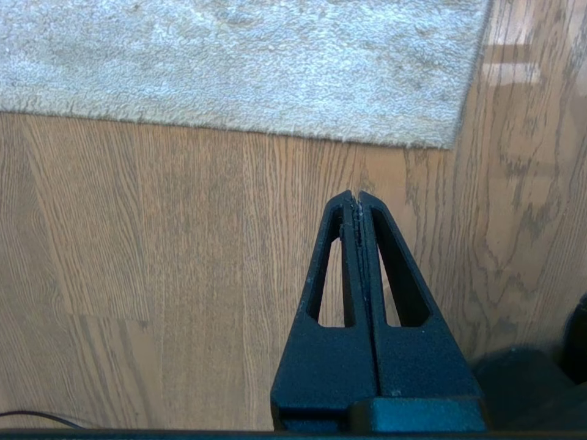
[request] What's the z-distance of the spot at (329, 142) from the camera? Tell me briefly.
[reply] Approximately 0.447 m.
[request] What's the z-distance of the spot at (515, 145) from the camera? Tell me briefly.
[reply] Approximately 0.424 m.
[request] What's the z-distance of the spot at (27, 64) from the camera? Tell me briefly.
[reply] Approximately 0.441 m.
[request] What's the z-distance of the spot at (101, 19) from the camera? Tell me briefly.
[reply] Approximately 0.413 m.
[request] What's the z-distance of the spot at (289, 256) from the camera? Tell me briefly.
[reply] Approximately 0.508 m.
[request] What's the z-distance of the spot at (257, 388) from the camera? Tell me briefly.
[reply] Approximately 0.608 m.
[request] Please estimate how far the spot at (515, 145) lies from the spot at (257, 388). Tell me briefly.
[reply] Just about 0.493 m.
